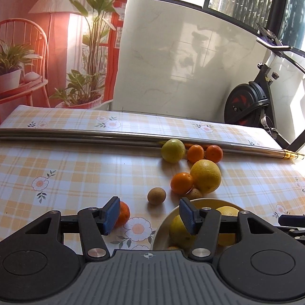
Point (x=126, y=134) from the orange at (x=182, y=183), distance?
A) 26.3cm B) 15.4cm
B)
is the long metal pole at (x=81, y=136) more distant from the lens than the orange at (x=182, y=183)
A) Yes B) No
A)
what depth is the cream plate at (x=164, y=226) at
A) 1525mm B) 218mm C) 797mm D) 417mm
B)
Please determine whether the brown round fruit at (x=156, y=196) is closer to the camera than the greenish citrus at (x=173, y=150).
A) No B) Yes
B)
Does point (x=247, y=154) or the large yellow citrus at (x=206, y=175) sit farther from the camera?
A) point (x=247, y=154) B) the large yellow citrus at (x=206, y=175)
A)
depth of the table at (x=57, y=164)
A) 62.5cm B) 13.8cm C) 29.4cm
C)
